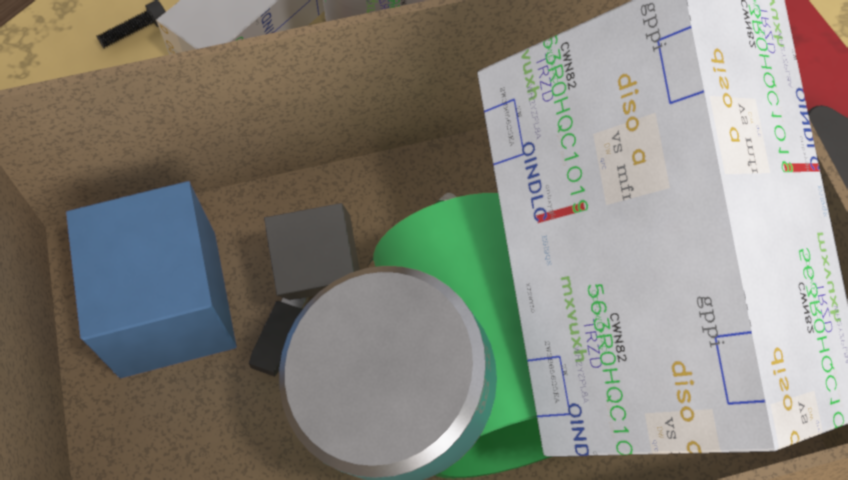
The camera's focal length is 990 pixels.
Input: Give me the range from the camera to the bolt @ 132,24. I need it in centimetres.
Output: 62.0 cm, roughly.
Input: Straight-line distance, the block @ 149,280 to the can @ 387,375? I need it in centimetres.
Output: ~15.4 cm
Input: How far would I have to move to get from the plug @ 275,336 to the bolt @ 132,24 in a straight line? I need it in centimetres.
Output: That's roughly 23.5 cm.
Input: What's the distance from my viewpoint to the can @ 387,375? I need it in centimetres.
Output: 38.7 cm, roughly.
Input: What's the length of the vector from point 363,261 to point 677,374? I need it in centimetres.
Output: Just about 24.1 cm.
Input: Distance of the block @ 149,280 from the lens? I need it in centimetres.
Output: 48.0 cm or so.
